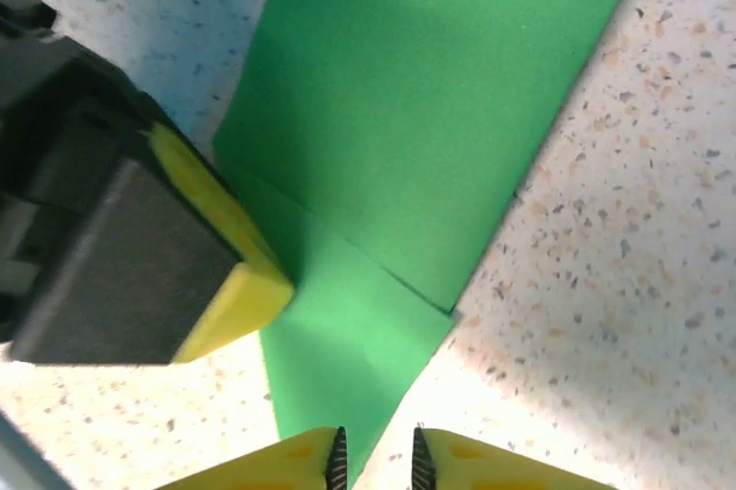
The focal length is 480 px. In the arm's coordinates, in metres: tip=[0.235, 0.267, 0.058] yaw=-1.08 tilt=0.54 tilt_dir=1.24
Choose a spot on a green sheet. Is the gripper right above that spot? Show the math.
Green sheet: pixel (397, 104)
Going straight down, the gripper lands at: (443, 381)
Error right in the image ≈ -0.013 m
Error up in the image ≈ 0.080 m
Image right, in the arm's axes = (cos(yaw), sin(yaw)) = (cos(-1.08), sin(-1.08)) = (0.471, -0.882)
Image up, in the arm's axes = (-sin(yaw), cos(yaw)) = (0.882, 0.471)
Move = error right * image right + error up * image up = -0.013 * (0.471, -0.882) + 0.080 * (0.882, 0.471) = (0.064, 0.049) m
New position = tip + move = (0.235, 0.267) + (0.064, 0.049) = (0.299, 0.316) m
Distance to move = sqrt(0.064^2 + 0.049^2) = 0.081 m
Lined up (within 0.02 m)? 0.081 >= 0.02, so no
